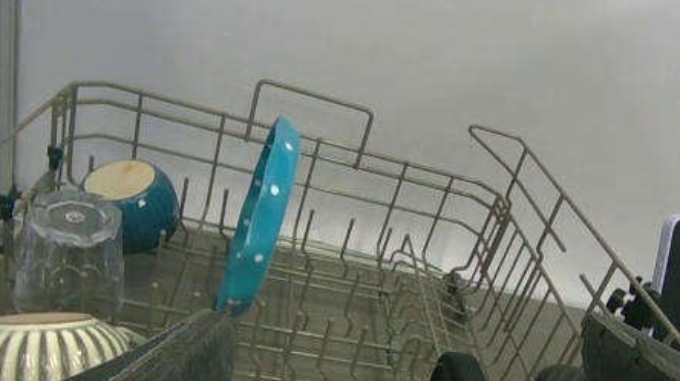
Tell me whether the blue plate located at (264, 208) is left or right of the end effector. left
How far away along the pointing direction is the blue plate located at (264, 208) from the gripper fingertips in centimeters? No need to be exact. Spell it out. twenty-five centimetres
